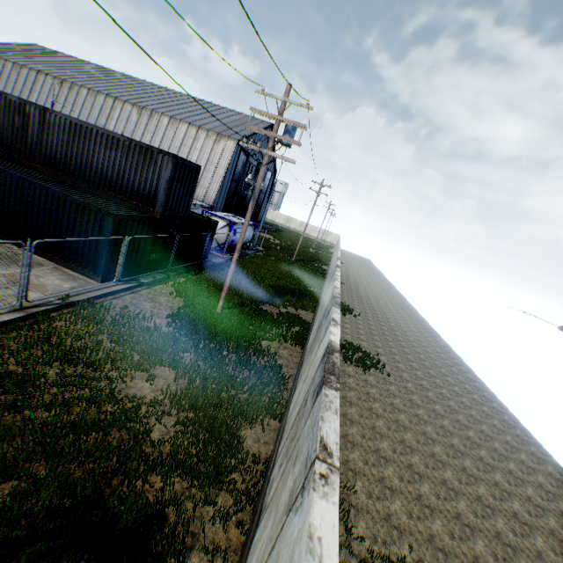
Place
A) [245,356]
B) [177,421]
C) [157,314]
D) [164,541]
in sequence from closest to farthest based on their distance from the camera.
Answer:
[164,541], [177,421], [245,356], [157,314]

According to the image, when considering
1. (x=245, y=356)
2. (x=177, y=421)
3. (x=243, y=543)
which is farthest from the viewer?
(x=245, y=356)

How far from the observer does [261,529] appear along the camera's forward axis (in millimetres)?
3777

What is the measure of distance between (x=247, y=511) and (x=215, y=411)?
2513mm

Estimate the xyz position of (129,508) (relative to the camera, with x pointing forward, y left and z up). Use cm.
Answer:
(457, 246, -369)

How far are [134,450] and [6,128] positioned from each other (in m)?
17.9

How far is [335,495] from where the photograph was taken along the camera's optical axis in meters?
2.12

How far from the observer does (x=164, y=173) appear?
12961 mm

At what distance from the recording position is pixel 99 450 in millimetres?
5324

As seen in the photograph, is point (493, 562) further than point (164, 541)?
Yes

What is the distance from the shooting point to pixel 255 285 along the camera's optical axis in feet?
61.0

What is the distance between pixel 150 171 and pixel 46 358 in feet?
30.9

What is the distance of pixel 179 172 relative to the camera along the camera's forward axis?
1365cm

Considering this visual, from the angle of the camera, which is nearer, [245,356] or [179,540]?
[179,540]

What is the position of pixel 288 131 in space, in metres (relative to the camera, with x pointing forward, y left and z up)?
(11.16, -0.26, 5.94)

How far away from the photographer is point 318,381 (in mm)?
4047

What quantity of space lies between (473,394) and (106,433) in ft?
55.3

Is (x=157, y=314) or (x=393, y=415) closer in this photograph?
(x=393, y=415)

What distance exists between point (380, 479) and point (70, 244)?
549 inches

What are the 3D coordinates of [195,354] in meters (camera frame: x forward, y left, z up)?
(9.16, 2.79, -2.39)

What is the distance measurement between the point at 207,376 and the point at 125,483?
12.3 ft

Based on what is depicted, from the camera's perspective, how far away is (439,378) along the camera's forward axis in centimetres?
1538

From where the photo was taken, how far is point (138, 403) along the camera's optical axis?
22.3ft
